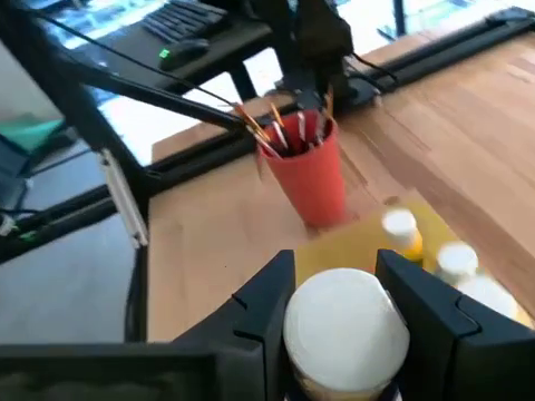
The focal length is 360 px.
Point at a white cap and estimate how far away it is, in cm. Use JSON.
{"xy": [346, 333], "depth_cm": 7.5}
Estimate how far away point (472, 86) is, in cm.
57.2
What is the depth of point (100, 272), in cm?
187.5
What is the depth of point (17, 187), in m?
2.608
